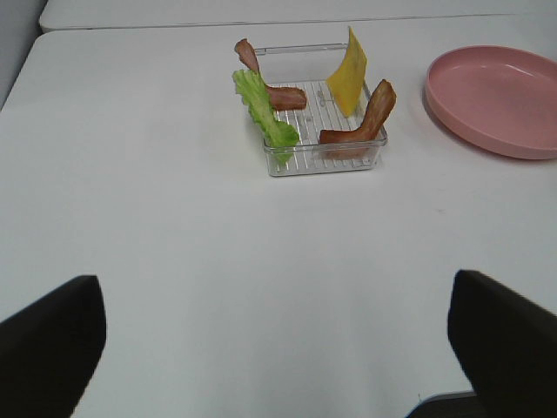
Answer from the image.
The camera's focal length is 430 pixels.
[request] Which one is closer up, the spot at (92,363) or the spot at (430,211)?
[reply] spot at (92,363)
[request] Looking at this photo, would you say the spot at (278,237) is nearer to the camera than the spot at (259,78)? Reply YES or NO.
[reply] YES.
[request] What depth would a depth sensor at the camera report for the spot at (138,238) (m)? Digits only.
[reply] 0.424
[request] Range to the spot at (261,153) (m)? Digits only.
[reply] 0.506
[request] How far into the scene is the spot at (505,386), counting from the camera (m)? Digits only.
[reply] 0.097
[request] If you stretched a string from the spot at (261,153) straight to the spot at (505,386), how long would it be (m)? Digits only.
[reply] 0.424
